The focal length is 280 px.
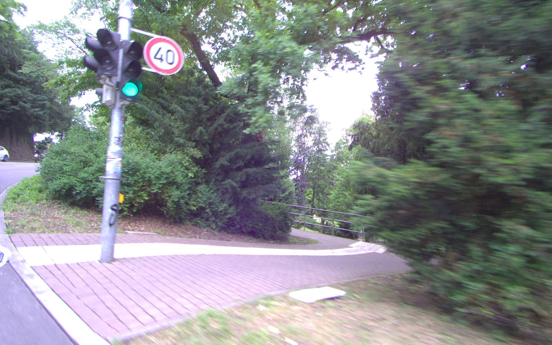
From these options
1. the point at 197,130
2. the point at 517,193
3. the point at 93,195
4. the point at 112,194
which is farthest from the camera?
the point at 197,130

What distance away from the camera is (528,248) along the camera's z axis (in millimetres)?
2688

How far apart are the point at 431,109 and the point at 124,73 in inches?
161

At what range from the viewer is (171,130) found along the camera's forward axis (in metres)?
9.55

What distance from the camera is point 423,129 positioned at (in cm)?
384

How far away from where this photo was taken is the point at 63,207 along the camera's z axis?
7.09m

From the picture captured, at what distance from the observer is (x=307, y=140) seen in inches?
1874

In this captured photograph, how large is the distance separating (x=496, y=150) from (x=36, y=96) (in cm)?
3963

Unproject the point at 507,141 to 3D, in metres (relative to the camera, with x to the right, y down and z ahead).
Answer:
(2.09, -0.34, 2.58)

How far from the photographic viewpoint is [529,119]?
10.2 feet

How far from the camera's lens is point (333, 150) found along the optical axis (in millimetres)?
44159

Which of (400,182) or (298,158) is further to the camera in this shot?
(298,158)

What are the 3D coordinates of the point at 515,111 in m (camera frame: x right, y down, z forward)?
(2.42, -0.68, 2.89)

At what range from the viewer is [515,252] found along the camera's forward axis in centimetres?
268

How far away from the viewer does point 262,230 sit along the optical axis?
35.5 ft

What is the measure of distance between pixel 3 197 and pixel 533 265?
36.2ft

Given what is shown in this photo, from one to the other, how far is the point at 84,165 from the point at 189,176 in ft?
8.81

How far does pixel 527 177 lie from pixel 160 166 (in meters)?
7.54

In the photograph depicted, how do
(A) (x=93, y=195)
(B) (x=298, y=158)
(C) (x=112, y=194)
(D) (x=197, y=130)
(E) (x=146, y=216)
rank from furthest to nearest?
(B) (x=298, y=158) > (D) (x=197, y=130) > (E) (x=146, y=216) > (A) (x=93, y=195) > (C) (x=112, y=194)

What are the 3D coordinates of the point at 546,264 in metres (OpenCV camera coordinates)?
(2.38, 0.72, 2.51)

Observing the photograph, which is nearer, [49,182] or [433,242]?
[433,242]

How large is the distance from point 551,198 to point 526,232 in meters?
0.68

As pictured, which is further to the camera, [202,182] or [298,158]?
[298,158]
